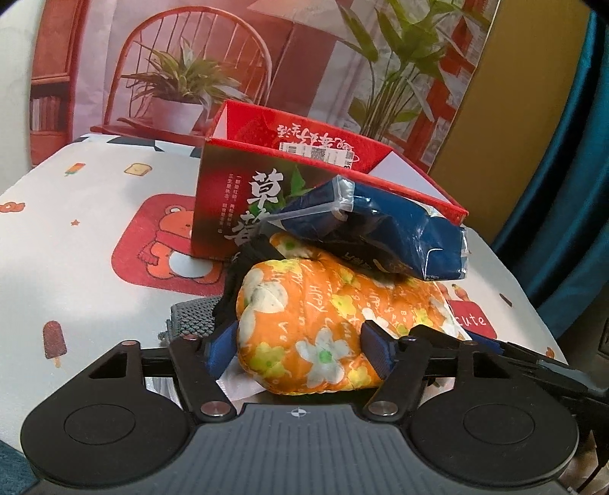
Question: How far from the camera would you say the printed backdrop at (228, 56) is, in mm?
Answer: Approx. 532 millimeters.

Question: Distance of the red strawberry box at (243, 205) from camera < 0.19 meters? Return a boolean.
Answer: False

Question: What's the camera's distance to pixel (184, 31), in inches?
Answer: Approx. 18 inches.

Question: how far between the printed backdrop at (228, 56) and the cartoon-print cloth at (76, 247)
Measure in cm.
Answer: Approx. 55 centimeters.

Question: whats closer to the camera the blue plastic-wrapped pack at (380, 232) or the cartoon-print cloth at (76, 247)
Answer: The blue plastic-wrapped pack.

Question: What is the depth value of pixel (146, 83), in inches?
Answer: Approx. 21 inches.

